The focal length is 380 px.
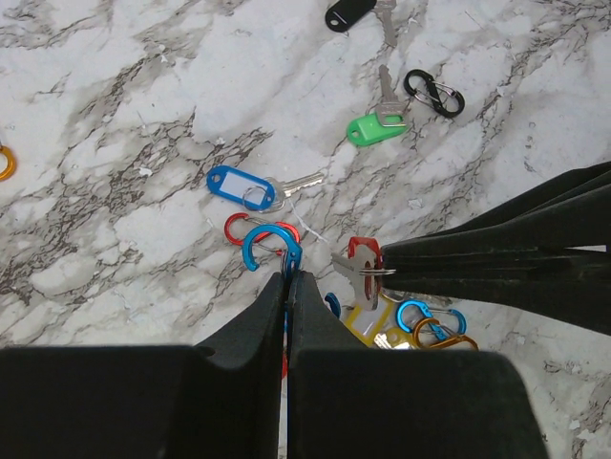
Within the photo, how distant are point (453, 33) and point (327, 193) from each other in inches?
6.84

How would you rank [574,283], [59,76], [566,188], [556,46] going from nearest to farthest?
[574,283], [566,188], [59,76], [556,46]

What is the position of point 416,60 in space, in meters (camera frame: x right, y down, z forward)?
(0.085, -0.137, 0.294)

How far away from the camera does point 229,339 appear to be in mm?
81

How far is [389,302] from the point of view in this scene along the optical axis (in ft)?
0.84

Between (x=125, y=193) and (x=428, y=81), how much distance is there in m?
0.24

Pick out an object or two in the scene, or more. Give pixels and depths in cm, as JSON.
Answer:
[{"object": "yellow plastic tag", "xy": [361, 323], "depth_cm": 24.9}, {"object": "red-tagged silver key", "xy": [361, 258], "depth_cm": 14.2}, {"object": "blue metal carabiner clip", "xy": [270, 247], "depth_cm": 25.7}, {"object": "green-tagged key", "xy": [375, 127], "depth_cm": 27.8}, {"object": "blue-tagged key", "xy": [239, 185], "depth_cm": 25.9}]

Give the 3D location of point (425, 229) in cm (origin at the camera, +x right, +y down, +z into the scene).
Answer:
(8.5, -0.4, 27.2)

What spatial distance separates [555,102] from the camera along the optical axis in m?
0.30

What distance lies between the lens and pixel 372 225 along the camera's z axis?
268 millimetres

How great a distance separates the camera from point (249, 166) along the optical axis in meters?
0.27

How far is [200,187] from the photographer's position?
0.26 metres

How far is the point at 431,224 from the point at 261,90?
6.25 inches

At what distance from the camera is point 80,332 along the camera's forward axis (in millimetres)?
235

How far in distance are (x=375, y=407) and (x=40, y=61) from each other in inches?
13.00

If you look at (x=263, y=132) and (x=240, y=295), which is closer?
(x=240, y=295)

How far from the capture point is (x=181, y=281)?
24.7 centimetres

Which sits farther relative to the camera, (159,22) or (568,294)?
(159,22)
